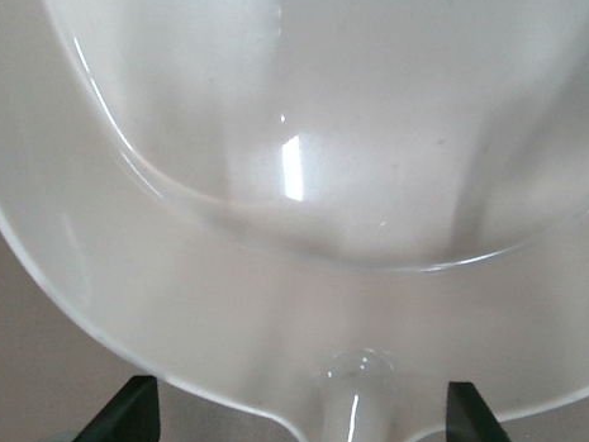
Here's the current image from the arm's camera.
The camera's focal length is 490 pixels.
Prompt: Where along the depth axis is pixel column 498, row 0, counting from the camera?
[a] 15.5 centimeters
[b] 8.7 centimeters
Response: [a]

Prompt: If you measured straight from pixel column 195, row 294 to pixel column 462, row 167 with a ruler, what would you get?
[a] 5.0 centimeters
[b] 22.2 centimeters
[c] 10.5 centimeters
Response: [c]

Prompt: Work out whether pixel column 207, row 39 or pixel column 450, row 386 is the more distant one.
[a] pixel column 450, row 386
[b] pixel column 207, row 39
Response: [b]

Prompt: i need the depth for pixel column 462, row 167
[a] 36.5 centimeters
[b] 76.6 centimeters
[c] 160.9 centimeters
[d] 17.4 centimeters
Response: [d]

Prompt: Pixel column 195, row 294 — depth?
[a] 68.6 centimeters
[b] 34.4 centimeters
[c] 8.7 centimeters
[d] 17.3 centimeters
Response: [d]

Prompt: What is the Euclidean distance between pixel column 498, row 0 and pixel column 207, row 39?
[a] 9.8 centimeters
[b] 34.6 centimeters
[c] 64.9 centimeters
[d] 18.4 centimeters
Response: [a]

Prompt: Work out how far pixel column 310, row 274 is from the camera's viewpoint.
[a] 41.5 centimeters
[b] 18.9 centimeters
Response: [b]

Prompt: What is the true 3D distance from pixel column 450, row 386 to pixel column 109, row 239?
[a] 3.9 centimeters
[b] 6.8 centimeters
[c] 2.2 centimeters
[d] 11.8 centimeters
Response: [d]

